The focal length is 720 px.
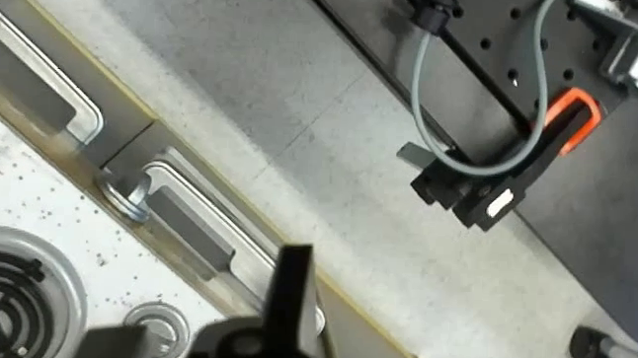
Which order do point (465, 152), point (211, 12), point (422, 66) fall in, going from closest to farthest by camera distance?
1. point (422, 66)
2. point (465, 152)
3. point (211, 12)

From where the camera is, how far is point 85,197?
579 mm

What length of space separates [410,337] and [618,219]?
792 mm

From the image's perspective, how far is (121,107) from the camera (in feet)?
3.09

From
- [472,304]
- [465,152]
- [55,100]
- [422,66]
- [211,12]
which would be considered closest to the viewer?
[422,66]

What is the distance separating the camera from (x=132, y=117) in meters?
0.94

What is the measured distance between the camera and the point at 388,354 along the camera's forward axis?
42.32 inches

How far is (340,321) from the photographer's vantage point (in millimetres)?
1024

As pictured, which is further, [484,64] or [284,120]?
[284,120]

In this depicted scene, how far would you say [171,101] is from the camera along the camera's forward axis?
1.13m

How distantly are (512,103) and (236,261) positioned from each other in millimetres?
379

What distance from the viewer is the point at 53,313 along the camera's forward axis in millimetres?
584

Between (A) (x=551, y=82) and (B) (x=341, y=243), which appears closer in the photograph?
(A) (x=551, y=82)

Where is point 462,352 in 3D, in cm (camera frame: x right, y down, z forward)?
(24.9, 30.1, 123.3)

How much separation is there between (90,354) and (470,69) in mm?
371

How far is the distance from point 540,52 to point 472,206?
106 mm

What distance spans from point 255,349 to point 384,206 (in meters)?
1.08

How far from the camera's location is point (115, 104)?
3.055 ft

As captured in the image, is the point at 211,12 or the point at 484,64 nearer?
the point at 484,64

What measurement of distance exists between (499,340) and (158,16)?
2.529 ft

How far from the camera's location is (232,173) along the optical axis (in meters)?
1.16

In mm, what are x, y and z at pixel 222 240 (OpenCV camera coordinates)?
(-94, 61, 731)

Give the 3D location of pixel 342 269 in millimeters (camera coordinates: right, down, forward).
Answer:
(39, 150, 1194)
